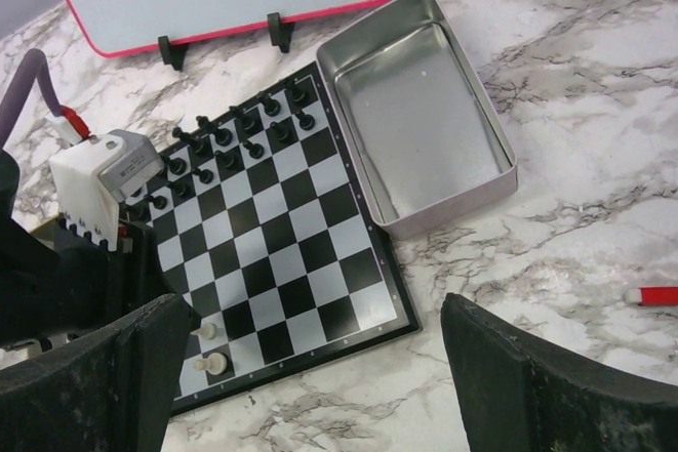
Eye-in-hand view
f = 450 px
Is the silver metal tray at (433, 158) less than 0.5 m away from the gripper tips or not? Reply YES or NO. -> YES
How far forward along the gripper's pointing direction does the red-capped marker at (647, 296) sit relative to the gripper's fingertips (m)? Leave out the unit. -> 0.083
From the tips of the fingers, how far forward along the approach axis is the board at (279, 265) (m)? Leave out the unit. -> 0.169
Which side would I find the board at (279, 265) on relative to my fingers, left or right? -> left
